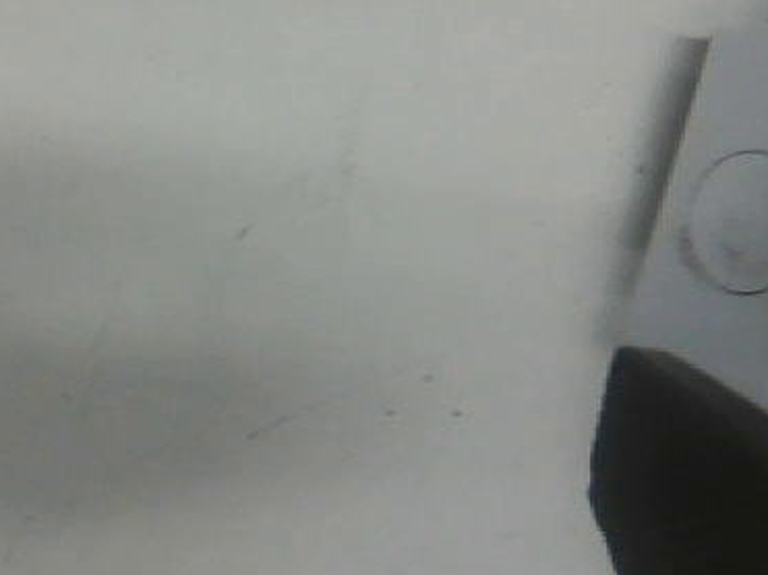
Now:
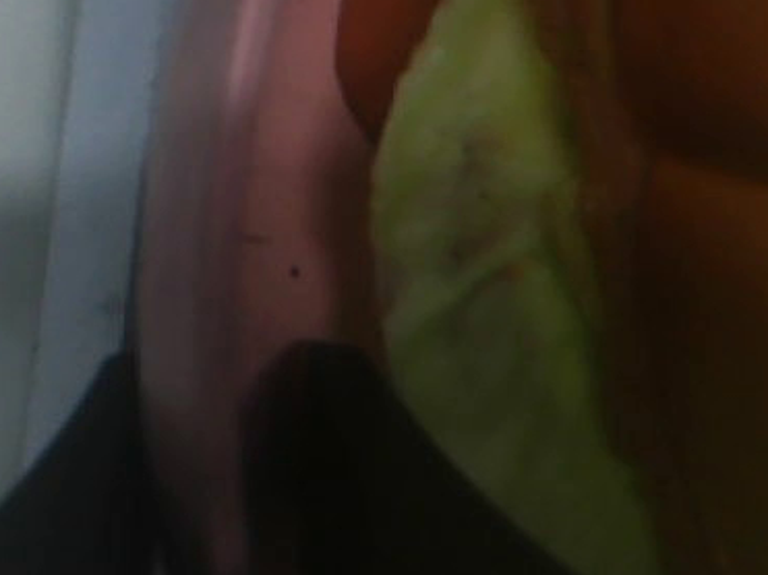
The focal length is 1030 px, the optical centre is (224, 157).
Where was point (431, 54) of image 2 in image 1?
out of view
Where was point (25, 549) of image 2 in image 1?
on the gripper
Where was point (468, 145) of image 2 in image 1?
out of view
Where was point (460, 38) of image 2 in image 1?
out of view
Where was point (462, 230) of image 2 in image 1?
out of view
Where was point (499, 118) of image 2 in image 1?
out of view
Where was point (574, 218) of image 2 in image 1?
out of view
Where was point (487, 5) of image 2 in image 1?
out of view
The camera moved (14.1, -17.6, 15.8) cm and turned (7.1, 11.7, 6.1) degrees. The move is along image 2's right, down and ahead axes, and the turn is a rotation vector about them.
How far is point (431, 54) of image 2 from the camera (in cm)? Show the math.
Same point in image 1: out of view, so can't triangulate
Estimated depth ≈ 11.5 cm
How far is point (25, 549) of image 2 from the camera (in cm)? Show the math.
Same point in image 1: it moves with the camera, so can't triangulate
Estimated depth ≈ 7.7 cm
